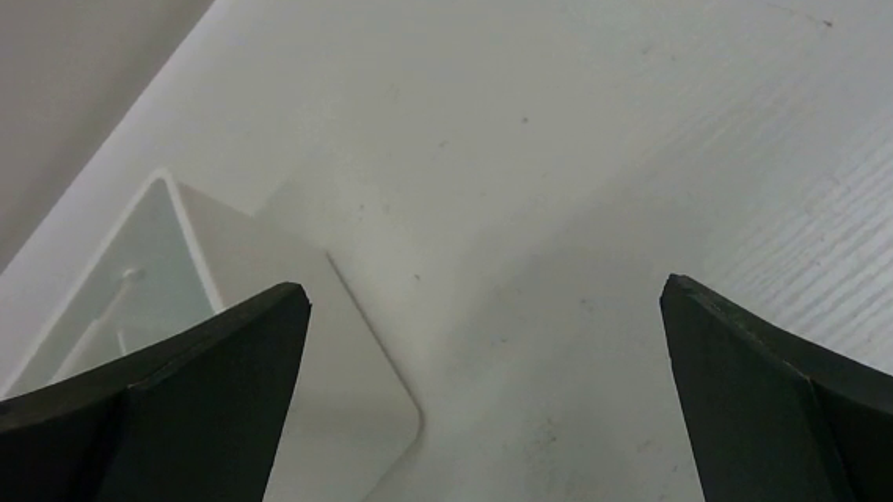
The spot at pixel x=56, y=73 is 2.0 inches above the table.
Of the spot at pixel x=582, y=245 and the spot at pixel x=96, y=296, the spot at pixel x=582, y=245 is lower.
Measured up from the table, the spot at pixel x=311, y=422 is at 2.7 inches.
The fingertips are 3.7 inches off the table.
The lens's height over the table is 8.4 inches.
